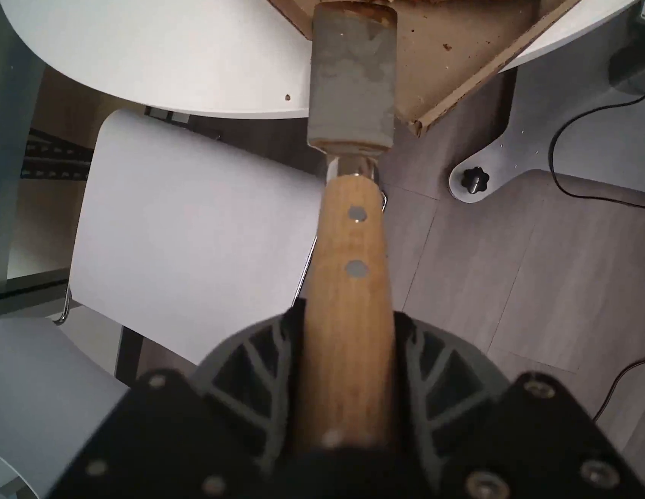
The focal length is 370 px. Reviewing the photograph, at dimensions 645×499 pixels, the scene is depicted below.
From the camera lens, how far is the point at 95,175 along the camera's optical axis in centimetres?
63.5

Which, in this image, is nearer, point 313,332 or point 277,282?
point 313,332

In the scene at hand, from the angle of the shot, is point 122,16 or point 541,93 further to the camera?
point 541,93

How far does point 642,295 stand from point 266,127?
1.112 metres

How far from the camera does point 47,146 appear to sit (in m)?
0.800

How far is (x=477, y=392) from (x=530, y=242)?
3.112 feet

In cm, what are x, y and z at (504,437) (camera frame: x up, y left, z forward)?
(-3.4, -3.2, 6.3)

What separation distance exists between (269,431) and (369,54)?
176 mm

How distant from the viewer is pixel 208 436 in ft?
0.221

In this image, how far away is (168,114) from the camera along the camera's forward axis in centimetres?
105.0

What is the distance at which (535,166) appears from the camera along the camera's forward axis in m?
0.787

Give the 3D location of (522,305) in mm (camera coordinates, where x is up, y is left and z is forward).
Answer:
(-154, -520, 920)

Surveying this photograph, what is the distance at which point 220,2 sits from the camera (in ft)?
0.836

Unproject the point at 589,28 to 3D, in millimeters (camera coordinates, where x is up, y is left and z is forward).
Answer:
(145, -177, 200)

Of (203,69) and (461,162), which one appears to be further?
(461,162)

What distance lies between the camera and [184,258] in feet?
2.016

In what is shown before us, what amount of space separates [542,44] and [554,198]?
78.8 cm

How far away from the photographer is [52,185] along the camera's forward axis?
901mm

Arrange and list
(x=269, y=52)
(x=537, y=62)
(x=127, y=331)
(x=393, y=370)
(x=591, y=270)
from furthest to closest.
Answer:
(x=127, y=331)
(x=591, y=270)
(x=537, y=62)
(x=269, y=52)
(x=393, y=370)

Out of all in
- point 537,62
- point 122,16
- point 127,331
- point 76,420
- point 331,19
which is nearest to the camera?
point 331,19

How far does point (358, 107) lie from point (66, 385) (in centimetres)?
61.6

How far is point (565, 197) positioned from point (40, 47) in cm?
104.0

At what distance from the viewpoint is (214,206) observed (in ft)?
1.920
